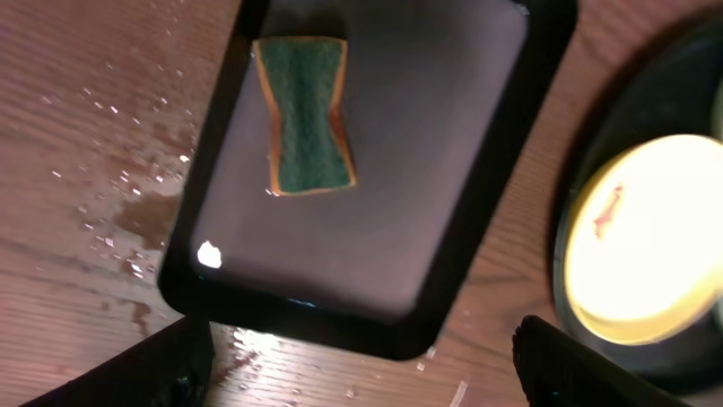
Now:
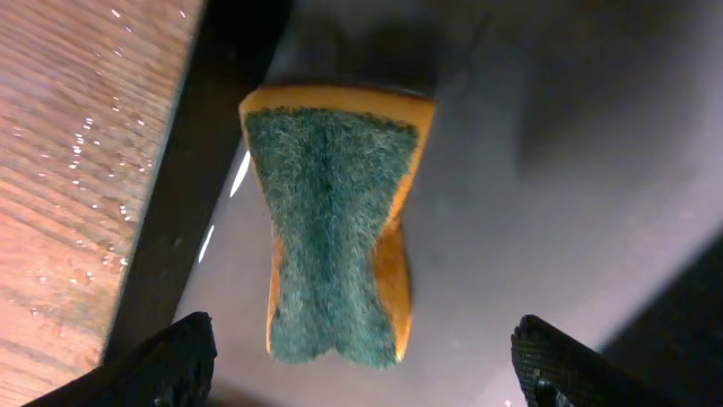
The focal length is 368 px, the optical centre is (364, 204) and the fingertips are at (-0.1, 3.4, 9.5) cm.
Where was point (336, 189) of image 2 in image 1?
[306, 81]
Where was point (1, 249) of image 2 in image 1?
[73, 174]
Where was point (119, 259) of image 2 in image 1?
[161, 170]
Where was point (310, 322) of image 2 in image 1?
[300, 164]
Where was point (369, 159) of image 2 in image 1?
[322, 59]
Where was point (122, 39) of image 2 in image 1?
[172, 24]
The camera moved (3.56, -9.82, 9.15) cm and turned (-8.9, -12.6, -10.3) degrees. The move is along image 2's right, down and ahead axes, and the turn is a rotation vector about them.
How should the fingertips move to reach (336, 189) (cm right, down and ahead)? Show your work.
Match in image 1: (306, 81)
Lens distortion: small
Corrected for the turn = (306, 81) rotated by (8.9, 12.6, 10.3) degrees = (416, 12)
Parallax in y = 12 - 189 = -177 px
Pixels from centre = 12 - 204 = -192 px
Depth = (focal length × move down - pixels from centre × move ahead) / parallax = (368 × (-9.82) - (-192) × 9.15) / (-177) = (-3613.76 - (-1756.8)) / (-177) = -1856.96 / (-177) = 10.5 cm
Right of the camera = (x - centre x) × depth / focal length = (336 - 364) × 10.5 / 368 = -0.8 cm
Down from the camera = (y - centre y) × depth / focal length = (189 - 204) × 10.5 / 368 = -0.4 cm
From the fingertips = (right, down, depth) - fingertips = (-0.8, -0.4, 10.5) - (-0.1, 3.4, 9.5) = (-0.7, -3.8, 1.0) cm
Would closing now pinch that exact spot? no
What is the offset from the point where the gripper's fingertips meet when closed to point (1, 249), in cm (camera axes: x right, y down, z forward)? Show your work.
Match in image 1: (73, 174)
Lens distortion: small
Corrected for the turn = (73, 174) rotated by (8.9, 12.6, 10.3) degrees = (193, 83)
Parallax in x = 193 - 1 = 192 px
Pixels from centre = 193 - 364 = -171 px
Depth = (focal length × move right - pixels from centre × move ahead) / parallax = (368 × 3.56 - (-171) × 9.15) / 192 = (1310.08 - (-1564.65)) / 192 = 2874.73 / 192 = 15.0 cm
Right of the camera ≈ -15.0 cm
Down from the camera ≈ 1.8 cm
From the fingertips = (right, down, depth) - fingertips = (-15.0, 1.8, 15.0) - (-0.1, 3.4, 9.5) = (-14.9, -1.6, 5.5) cm
Would closing now pinch that exact spot? no
